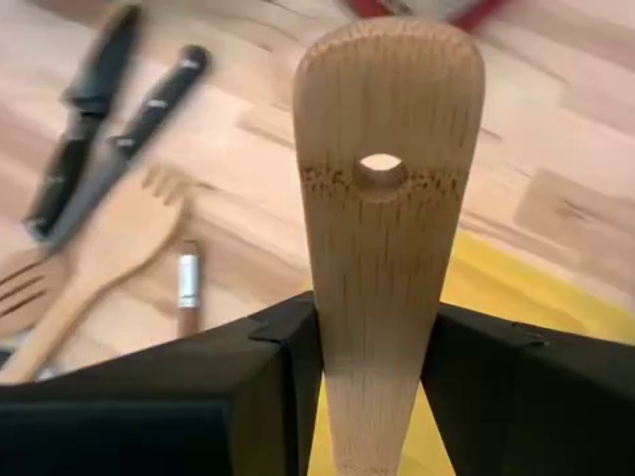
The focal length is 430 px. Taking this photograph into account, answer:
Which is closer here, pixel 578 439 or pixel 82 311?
pixel 578 439

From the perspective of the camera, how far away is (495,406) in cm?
6.4

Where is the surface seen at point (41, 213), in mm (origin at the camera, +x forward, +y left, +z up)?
(350, 221, 20)

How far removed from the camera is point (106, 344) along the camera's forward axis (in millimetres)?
337

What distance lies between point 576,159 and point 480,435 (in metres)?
0.274

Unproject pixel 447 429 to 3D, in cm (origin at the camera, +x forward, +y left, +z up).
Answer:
(8.3, -2.6, -3.8)

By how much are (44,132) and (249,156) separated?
0.603 ft

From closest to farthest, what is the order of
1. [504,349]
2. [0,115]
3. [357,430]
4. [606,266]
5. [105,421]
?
[105,421] < [504,349] < [357,430] < [606,266] < [0,115]

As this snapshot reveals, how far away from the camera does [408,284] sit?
7.5 centimetres

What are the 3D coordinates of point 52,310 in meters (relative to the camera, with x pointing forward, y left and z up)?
(0.349, 0.212, -0.058)

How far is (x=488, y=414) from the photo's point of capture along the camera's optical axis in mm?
66

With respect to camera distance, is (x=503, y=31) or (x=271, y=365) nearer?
(x=271, y=365)

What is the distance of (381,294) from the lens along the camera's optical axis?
0.253ft

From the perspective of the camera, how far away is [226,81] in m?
0.338

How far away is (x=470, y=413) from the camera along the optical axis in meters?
0.073

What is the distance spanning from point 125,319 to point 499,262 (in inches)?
10.90

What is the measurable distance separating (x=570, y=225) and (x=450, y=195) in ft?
0.863

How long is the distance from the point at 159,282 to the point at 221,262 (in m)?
0.052

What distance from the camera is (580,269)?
0.277 metres

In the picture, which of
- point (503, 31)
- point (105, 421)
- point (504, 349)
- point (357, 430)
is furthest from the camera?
point (503, 31)

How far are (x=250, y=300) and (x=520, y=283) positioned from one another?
18.5cm

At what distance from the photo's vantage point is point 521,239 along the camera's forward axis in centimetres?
28.5
